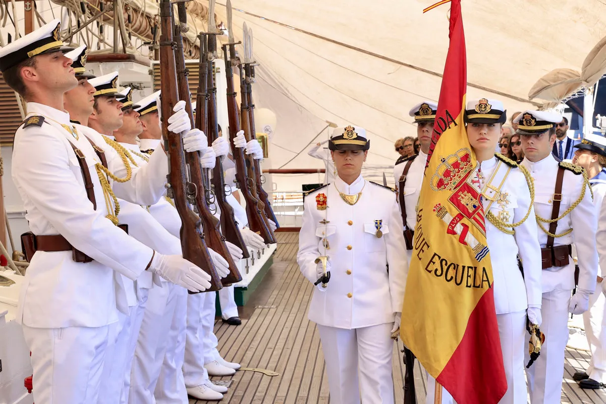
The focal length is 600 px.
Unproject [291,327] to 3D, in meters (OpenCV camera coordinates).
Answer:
(-0.09, 0.99, 4.74)

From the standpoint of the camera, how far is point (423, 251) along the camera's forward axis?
2.36 metres

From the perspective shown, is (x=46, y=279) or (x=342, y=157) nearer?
(x=46, y=279)

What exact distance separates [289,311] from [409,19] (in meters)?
3.70

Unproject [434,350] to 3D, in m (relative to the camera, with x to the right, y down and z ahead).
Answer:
(0.50, 0.57, 2.30)

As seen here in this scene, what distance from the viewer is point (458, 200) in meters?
2.34

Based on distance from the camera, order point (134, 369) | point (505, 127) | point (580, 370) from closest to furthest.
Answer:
1. point (134, 369)
2. point (580, 370)
3. point (505, 127)

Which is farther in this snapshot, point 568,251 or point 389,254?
point 568,251

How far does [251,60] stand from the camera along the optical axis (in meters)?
3.27

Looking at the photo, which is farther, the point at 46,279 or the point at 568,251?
the point at 568,251

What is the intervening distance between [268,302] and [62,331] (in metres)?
3.73

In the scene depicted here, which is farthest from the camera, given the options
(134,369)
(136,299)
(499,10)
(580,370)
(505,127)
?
(499,10)

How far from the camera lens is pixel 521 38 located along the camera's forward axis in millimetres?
6039

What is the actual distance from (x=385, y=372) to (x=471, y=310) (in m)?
0.44

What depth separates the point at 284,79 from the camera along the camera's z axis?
331 inches

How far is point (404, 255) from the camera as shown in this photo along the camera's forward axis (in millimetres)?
2525

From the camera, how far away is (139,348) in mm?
2775

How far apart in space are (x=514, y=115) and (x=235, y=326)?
323 centimetres

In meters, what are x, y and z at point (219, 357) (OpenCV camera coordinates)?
(-0.53, 0.99, 3.82)

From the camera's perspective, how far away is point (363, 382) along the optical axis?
2.46 metres

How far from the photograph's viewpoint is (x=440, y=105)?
2441 millimetres

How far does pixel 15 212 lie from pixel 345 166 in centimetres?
357

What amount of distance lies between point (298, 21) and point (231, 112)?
15.6 feet
